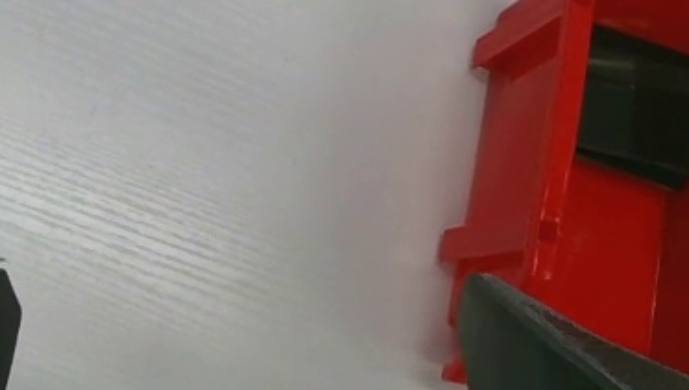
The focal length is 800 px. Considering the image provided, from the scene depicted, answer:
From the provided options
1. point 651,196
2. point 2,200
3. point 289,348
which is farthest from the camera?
point 651,196

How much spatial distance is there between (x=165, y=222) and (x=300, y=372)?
0.081 m

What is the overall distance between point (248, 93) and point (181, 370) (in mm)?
116

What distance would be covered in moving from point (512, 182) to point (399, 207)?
52 millimetres

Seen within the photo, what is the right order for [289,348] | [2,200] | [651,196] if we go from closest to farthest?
1. [2,200]
2. [289,348]
3. [651,196]

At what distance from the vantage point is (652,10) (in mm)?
347

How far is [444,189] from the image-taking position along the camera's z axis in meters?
0.356

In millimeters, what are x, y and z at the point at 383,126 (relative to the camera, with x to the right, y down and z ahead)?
(16, -29, 350)

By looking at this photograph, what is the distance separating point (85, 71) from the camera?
0.311 metres

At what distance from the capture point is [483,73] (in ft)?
1.214

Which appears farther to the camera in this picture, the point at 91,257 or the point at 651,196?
the point at 651,196

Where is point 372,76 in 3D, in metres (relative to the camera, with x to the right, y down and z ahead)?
(0.011, -0.051, 0.351)

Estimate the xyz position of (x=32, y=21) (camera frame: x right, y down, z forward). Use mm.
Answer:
(-124, -69, 306)

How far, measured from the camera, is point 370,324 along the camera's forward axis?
1.102 ft

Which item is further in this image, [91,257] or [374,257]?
[374,257]

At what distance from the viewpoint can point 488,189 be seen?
0.339 metres

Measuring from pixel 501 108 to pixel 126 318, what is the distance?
17.8 cm

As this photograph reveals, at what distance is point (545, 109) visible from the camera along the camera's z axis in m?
0.305

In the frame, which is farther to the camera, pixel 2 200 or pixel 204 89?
pixel 204 89

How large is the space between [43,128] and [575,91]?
0.199 metres

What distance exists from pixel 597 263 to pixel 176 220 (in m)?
0.190

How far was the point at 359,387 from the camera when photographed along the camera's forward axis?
0.331 meters

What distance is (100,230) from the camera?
30.5 cm
